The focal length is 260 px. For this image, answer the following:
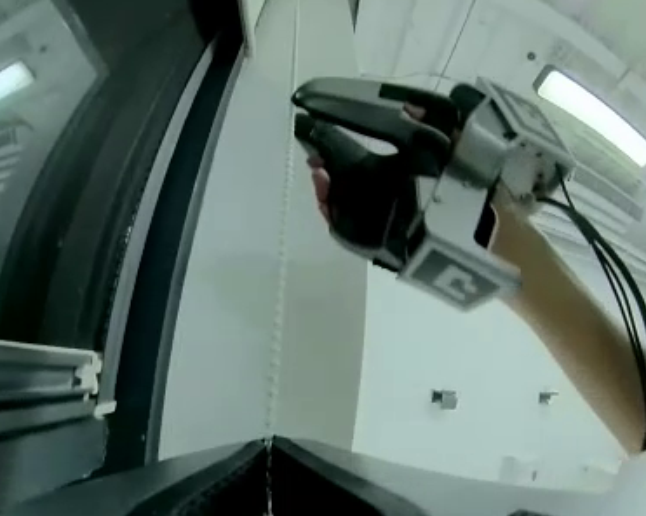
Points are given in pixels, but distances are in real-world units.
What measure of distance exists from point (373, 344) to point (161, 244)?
79.54 inches

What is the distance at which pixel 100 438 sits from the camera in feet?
0.518

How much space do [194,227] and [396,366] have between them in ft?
6.869

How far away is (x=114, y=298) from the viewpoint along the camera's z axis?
0.210 m

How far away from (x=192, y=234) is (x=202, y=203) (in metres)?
0.057

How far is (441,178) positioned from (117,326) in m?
0.309

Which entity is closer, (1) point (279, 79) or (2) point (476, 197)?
(2) point (476, 197)

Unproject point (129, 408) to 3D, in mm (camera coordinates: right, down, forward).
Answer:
(-205, 157, 202)

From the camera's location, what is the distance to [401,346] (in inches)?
82.50

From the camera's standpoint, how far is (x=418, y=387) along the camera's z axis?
78.76 inches

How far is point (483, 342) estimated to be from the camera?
2.178 metres

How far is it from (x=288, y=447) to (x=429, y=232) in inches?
5.15

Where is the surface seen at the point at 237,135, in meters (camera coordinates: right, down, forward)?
(-0.134, -0.210, 0.418)

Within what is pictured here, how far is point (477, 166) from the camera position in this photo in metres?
0.163

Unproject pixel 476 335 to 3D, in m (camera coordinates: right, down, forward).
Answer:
(1.394, 0.635, 2.198)

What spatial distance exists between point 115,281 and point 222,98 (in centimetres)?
33.5

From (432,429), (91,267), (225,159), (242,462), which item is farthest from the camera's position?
(432,429)

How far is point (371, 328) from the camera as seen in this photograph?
2.104m

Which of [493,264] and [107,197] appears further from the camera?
[107,197]

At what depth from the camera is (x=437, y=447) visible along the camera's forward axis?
6.010 ft

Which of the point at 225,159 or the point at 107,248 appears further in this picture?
the point at 225,159

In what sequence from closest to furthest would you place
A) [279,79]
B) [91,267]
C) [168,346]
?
[91,267], [168,346], [279,79]

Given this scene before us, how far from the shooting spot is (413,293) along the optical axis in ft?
7.350
